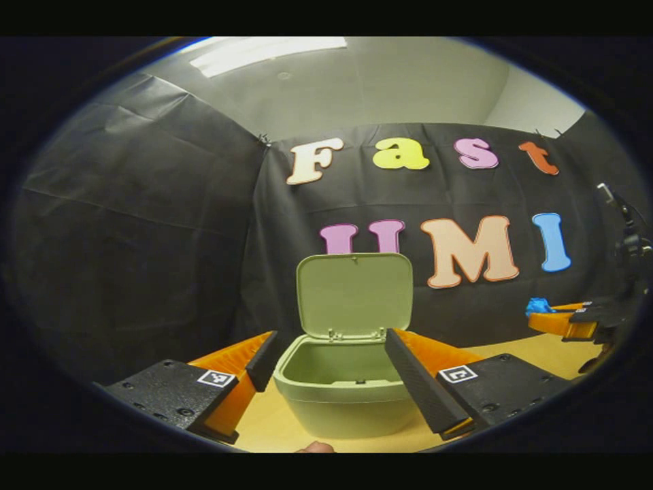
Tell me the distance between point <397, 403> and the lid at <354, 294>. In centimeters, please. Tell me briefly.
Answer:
A straight line from point <397, 403> to the lid at <354, 294> would be 21.0 cm long.
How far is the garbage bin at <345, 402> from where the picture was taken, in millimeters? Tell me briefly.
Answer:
From the lens, the garbage bin at <345, 402> is about 173 mm away.
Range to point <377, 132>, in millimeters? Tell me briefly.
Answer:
From the viewpoint of this photo, point <377, 132> is 877 mm away.
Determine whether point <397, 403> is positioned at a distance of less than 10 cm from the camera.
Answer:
no
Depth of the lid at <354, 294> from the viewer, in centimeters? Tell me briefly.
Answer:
The depth of the lid at <354, 294> is 34.1 cm.
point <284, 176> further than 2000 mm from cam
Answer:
no
